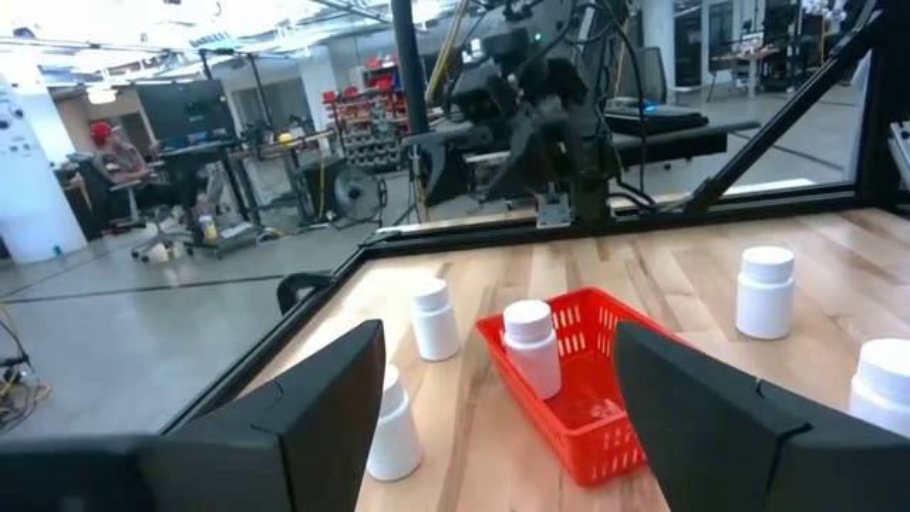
In the wrist view, the vertical jog that puts the tool tip in line with the basket at pixel (605, 452) is 0.137 m down.
Along where the gripper points, the separation between its tips and the basket at pixel (605, 452) is 0.112 m.
The straight-line distance between the gripper tips and the bottle at pixel (532, 346) is 0.236 m.
The basket at pixel (605, 452) lies to the gripper's right.
Along the tool axis, the cap at pixel (526, 315) sits beyond the tool tip by 0.211 m.
